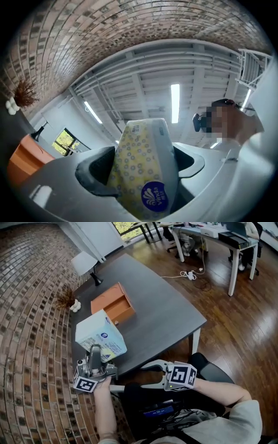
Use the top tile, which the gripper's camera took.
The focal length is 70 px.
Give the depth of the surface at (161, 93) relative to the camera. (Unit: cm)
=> 175.7
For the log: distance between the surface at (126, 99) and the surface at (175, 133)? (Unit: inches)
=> 99.2
